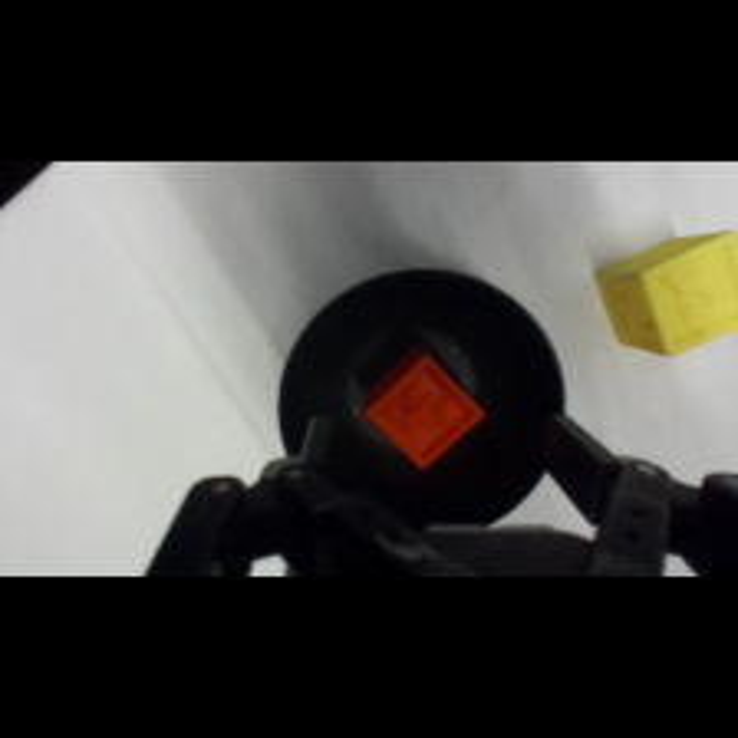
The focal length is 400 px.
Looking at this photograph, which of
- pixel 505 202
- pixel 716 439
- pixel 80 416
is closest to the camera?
pixel 505 202

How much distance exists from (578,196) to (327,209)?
170 mm

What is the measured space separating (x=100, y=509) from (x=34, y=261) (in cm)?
20.4

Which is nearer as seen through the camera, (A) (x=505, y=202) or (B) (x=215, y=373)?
(A) (x=505, y=202)

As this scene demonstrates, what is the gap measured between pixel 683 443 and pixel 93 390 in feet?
1.493

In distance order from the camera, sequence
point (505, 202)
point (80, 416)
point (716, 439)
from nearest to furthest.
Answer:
point (505, 202), point (716, 439), point (80, 416)

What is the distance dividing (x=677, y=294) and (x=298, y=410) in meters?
0.239

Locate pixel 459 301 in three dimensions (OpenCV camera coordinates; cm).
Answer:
(5.6, -4.6, 24.9)

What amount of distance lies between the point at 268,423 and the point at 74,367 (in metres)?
0.158

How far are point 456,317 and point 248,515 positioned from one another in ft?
0.678

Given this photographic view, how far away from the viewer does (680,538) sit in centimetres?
10.7

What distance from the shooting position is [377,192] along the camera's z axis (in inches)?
10.78

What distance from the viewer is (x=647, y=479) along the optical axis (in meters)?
0.105

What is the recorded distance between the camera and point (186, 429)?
319 millimetres

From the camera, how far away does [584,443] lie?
0.418 ft

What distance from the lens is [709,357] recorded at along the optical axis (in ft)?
0.934

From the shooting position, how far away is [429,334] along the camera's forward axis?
0.947 feet

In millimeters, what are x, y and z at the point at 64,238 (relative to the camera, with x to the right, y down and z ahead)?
(-225, -100, 293)

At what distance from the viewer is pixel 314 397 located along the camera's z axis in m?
0.275

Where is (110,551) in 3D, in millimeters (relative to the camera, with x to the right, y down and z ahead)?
(-225, 155, 345)

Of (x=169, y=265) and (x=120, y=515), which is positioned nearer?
(x=169, y=265)

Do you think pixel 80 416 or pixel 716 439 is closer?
pixel 716 439

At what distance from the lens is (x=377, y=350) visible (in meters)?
0.293
